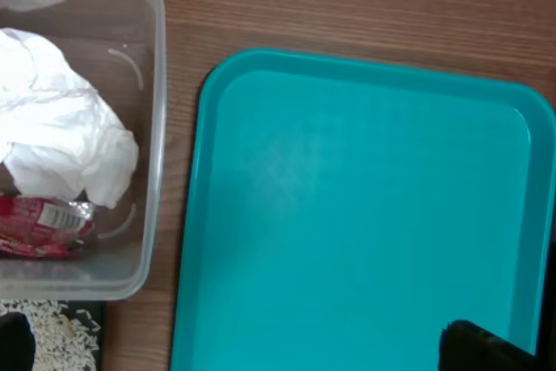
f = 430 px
### How far is the fingertip position from the red wrapper at [29, 226]?
260 millimetres

